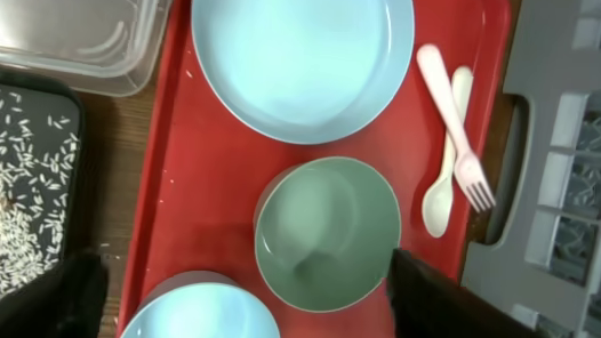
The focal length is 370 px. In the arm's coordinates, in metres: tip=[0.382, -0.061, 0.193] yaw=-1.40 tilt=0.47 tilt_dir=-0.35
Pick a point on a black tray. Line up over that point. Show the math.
Black tray: pixel (7, 112)
Spot straight below the gripper: (184, 165)
Offset right in the picture ≈ -0.122 m
Offset up in the picture ≈ 0.040 m
Picture right, in the arm's axes = (cos(yaw), sin(yaw)) = (cos(-1.40), sin(-1.40)) = (0.170, -0.985)
Picture up, in the arm's axes = (-sin(yaw), cos(yaw)) = (0.985, 0.170)
Move = offset right * picture right + offset up * picture up = -0.122 * (0.170, -0.985) + 0.040 * (0.985, 0.170) = (0.019, 0.127) m
New position = tip + move = (0.382, -0.061) + (0.019, 0.127) = (0.401, 0.066) m
Length of the move = sqrt(0.019^2 + 0.127^2) = 0.128 m
Lined up before the move (within 0.02 m)? 0.128 >= 0.02, so no
